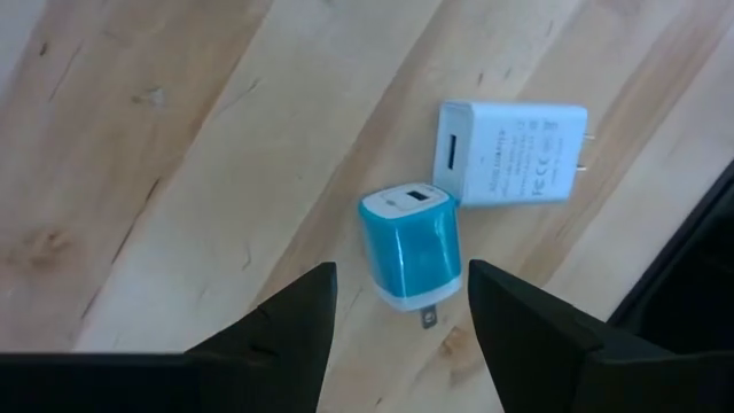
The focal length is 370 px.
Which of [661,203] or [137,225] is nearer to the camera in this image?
[137,225]

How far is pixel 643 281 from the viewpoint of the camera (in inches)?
8.28

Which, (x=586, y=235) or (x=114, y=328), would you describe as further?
(x=586, y=235)

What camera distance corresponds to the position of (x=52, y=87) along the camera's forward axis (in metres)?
0.096

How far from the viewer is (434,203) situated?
4.63 inches

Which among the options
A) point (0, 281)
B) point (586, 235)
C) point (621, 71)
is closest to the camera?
point (0, 281)

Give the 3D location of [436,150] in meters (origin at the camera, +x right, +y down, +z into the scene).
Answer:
(0.024, -0.022, 0.137)

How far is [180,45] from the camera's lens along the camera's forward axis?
0.336ft

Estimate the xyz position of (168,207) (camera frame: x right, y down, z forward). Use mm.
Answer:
(-63, -1, 116)

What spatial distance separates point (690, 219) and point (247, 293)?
235 mm

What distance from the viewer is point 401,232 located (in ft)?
0.373

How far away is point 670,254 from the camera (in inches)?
8.21

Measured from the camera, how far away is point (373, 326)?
0.521 ft

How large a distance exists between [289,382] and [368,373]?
0.111m

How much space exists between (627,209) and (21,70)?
240 millimetres

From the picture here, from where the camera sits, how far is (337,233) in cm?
13.8

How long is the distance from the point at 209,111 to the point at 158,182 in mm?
27
